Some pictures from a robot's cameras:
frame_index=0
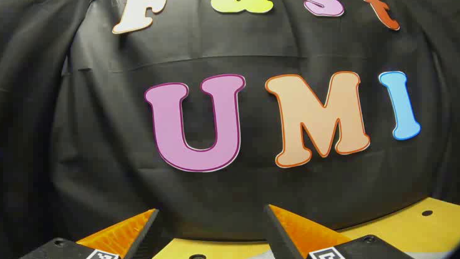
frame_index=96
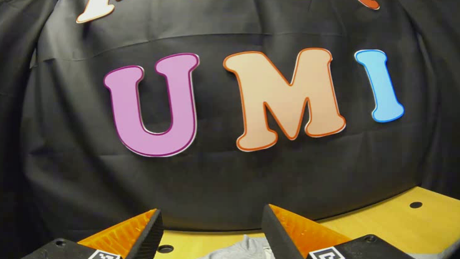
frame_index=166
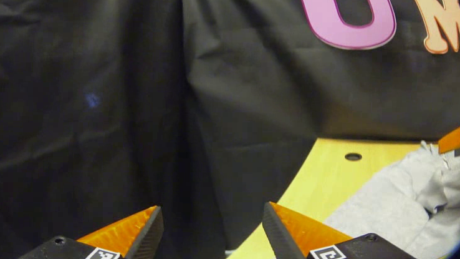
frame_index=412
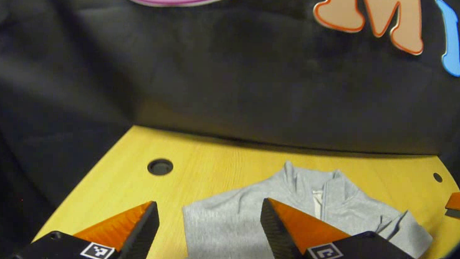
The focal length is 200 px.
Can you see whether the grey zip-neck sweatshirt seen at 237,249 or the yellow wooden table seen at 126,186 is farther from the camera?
yellow wooden table
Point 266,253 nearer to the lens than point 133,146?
yes
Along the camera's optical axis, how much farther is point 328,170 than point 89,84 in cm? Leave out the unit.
9.8
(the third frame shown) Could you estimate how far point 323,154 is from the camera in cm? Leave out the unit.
58.7
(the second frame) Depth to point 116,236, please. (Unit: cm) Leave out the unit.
8.6
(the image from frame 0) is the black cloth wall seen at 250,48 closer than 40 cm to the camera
no
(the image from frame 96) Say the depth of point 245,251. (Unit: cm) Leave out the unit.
43.1
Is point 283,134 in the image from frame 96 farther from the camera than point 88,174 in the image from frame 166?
yes
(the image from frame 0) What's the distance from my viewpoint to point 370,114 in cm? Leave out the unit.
55.8
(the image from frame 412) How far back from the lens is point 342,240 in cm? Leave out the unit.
7.6
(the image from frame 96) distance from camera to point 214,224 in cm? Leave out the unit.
57.8
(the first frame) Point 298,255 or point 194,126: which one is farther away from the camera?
point 194,126
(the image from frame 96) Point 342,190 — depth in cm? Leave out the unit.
54.2
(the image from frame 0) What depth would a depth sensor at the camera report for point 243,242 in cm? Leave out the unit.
59.9
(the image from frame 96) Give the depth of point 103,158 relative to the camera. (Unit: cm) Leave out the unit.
53.4
